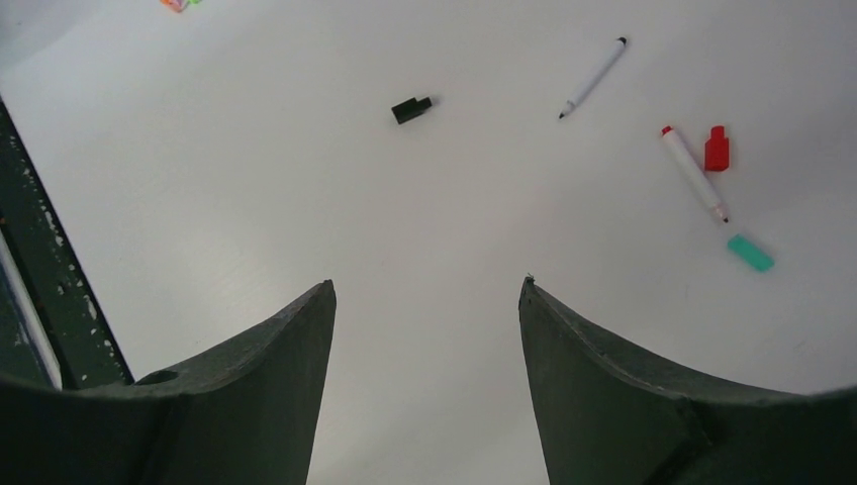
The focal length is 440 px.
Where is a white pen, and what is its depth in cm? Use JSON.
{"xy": [616, 50], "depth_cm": 36.0}
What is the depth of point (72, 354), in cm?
37.5
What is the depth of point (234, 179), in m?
0.387
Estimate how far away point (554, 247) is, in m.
0.342
